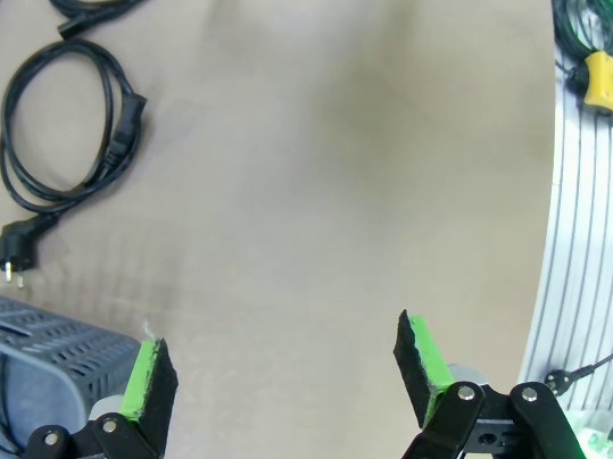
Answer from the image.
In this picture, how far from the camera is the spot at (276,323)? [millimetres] around 308 millimetres
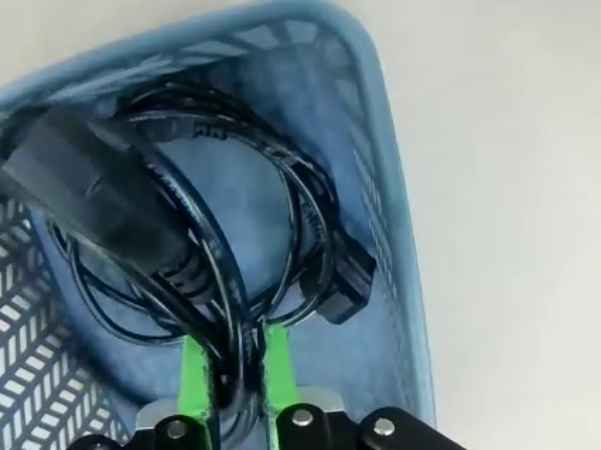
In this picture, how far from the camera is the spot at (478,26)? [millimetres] around 249 millimetres
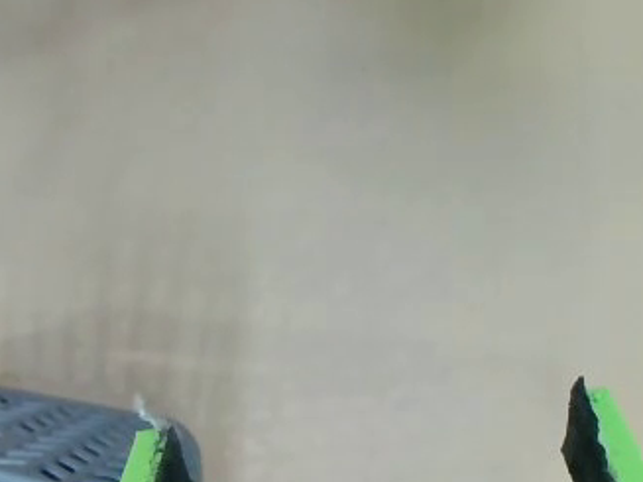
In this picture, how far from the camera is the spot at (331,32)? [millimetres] around 312 millimetres
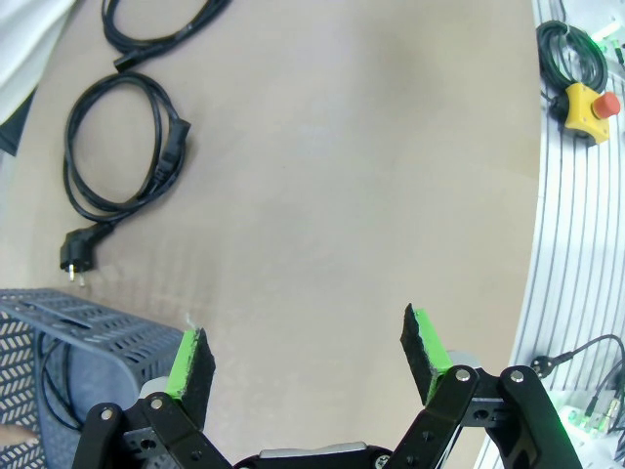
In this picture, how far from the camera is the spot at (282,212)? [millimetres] around 313 millimetres
